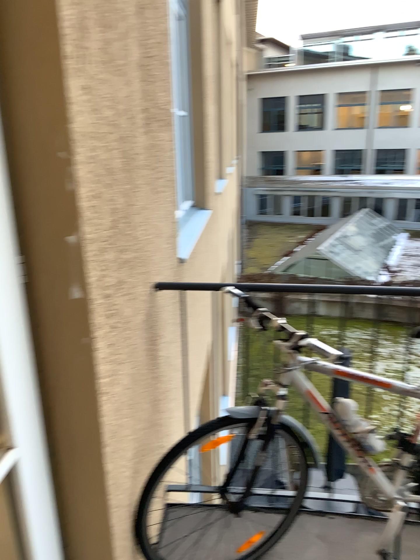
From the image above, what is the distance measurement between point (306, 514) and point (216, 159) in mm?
3277

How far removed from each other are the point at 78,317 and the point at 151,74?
103 cm

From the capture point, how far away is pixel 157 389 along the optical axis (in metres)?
1.92

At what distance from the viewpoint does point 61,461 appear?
1.26 metres

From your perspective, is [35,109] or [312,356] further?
[312,356]

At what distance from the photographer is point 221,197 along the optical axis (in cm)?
451

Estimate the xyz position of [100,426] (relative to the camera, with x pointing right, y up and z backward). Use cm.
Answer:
(-29, -40, -123)

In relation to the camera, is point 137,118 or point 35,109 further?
point 137,118

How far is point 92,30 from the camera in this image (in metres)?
1.11

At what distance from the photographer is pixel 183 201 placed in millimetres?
3830

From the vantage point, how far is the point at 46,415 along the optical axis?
1.22 meters

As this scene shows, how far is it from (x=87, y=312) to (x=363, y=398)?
1.30m

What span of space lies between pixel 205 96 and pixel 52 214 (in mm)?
3426

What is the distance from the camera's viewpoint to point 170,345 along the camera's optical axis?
222cm

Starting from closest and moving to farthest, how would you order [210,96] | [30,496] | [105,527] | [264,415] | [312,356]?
[30,496] < [105,527] < [312,356] < [264,415] < [210,96]

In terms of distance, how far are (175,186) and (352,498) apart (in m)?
2.53

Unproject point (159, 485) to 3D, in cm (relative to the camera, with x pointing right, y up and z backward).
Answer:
(-18, -75, -165)

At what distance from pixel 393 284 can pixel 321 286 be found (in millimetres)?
271

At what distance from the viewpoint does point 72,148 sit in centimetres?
102

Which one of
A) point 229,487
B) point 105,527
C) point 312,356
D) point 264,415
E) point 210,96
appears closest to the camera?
point 105,527

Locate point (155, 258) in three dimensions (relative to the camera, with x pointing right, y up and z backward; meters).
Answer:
(-0.22, 0.06, -1.88)

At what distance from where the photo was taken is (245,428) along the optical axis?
160 cm

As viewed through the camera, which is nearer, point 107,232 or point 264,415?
point 107,232
